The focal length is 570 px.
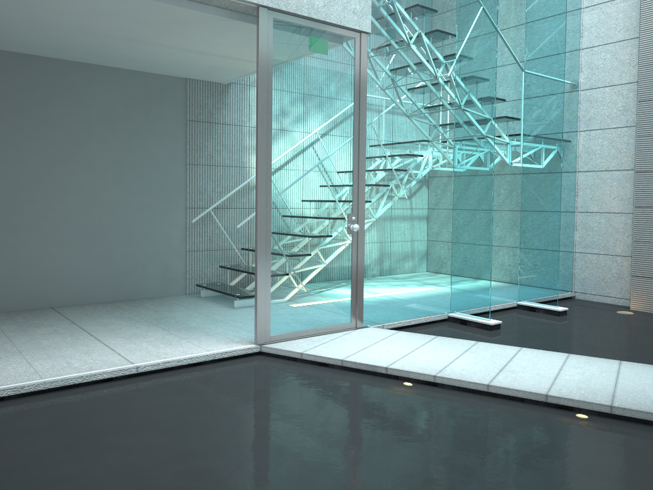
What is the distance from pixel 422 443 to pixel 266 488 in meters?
0.68

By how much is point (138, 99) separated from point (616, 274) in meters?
4.69

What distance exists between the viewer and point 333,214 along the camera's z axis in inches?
149

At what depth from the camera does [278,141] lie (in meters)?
3.50

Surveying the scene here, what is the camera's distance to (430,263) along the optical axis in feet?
14.4

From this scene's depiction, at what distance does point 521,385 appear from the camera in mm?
2760

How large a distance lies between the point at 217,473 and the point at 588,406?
5.45ft

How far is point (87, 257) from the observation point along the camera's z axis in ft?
15.5

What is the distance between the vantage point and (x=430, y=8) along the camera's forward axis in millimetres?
4277

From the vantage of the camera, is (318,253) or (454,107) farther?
(454,107)

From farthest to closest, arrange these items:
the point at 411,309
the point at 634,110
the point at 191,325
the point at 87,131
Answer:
the point at 634,110 → the point at 87,131 → the point at 411,309 → the point at 191,325

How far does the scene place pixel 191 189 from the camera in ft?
17.3

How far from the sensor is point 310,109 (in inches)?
143

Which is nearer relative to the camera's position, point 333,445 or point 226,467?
point 226,467

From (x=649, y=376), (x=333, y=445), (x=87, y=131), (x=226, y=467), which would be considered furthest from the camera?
(x=87, y=131)

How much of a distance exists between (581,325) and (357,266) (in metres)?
1.91

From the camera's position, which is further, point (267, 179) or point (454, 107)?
point (454, 107)

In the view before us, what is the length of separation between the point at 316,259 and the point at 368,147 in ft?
2.91

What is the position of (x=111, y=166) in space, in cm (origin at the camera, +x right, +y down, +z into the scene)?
(-183, -50, 482)

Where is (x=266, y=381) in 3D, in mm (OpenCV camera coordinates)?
(-312, 816, 2960)

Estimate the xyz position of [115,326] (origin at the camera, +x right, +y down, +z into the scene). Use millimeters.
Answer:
(-1457, 702, 3908)

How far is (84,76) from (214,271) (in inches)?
81.2

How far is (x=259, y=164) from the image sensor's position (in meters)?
3.41
